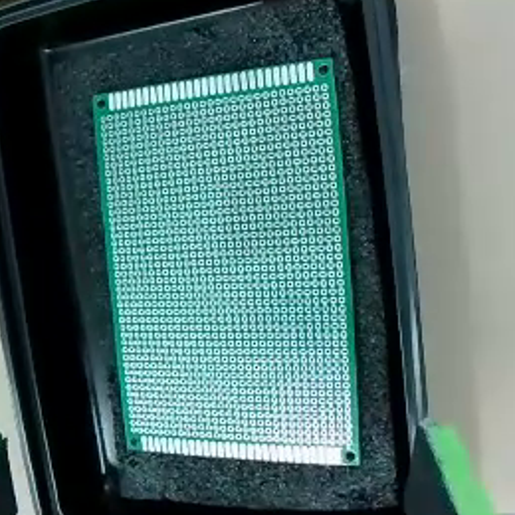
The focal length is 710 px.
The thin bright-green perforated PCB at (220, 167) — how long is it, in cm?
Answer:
about 12.5 centimetres
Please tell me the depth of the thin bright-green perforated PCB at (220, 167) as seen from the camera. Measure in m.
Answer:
about 0.223 metres
